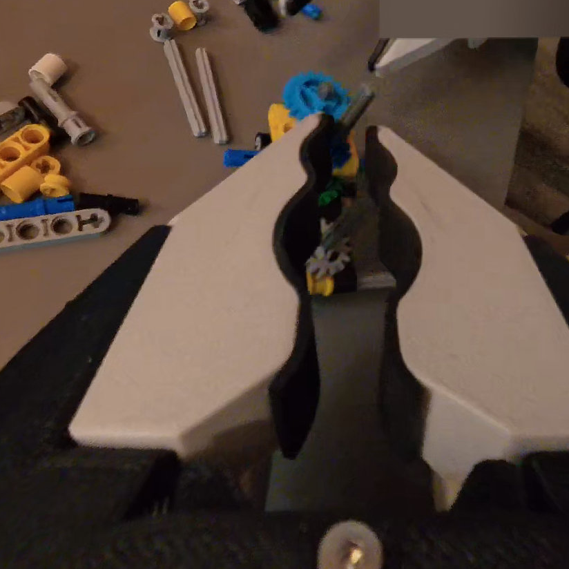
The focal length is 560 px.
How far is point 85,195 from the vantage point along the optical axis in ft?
0.536

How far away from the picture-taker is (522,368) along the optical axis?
0.072 m

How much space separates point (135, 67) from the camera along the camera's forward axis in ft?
0.616

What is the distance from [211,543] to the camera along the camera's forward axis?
58 mm

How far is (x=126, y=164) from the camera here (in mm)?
176

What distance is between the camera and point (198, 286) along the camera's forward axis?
0.088m

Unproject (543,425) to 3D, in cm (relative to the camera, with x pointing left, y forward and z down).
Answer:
(-3.1, 6.6, 1.6)

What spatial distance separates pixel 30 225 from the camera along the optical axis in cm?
15.9

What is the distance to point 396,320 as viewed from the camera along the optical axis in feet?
0.263

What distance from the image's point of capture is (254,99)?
198 mm

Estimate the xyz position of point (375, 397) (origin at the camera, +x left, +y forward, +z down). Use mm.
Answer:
(-29, 175, 31)

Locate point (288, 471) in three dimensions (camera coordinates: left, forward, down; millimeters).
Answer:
(-3, 162, 46)
